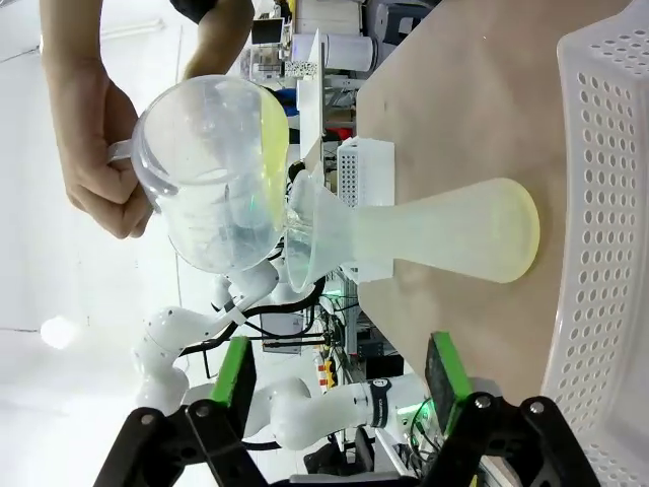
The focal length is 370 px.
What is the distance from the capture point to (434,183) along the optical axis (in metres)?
0.53

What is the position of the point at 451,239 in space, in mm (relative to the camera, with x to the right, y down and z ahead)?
(105, -7, 299)

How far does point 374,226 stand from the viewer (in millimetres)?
295

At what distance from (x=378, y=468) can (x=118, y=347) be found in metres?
4.24

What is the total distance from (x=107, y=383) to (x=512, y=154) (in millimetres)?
4955

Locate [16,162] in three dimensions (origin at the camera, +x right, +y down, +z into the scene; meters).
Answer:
(-3.985, -1.089, 3.401)

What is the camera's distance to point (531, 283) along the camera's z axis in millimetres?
317

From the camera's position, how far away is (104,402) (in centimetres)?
359.2

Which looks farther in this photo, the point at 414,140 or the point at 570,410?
the point at 414,140

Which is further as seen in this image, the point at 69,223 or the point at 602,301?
the point at 69,223

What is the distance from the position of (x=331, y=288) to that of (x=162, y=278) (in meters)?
2.93

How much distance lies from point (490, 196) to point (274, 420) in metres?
0.69

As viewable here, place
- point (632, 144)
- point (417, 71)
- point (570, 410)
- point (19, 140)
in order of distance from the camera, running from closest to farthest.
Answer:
point (632, 144) < point (570, 410) < point (417, 71) < point (19, 140)

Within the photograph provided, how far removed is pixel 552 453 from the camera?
0.226ft

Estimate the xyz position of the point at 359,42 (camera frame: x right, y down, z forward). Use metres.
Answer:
(0.302, -1.966, 3.135)

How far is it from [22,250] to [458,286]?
518.1 centimetres

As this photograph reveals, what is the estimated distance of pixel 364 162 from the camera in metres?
0.67

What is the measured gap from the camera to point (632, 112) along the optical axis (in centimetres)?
17.0

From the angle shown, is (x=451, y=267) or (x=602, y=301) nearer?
(x=602, y=301)

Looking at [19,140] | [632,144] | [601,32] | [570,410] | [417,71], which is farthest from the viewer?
[19,140]

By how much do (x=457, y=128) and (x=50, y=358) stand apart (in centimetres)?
555.2

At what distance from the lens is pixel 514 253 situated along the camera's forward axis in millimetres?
302

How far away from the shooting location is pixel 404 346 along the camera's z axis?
2.187 feet
